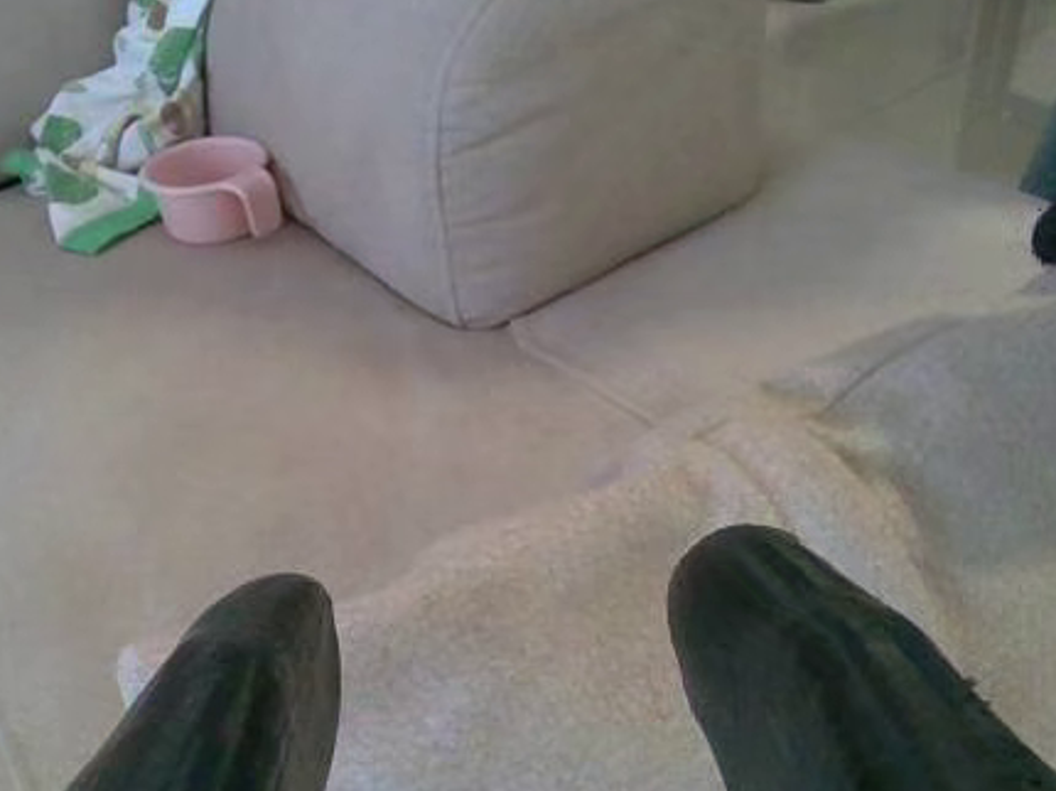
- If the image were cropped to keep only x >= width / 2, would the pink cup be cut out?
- Yes.
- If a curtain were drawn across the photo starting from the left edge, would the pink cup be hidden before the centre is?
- Yes.
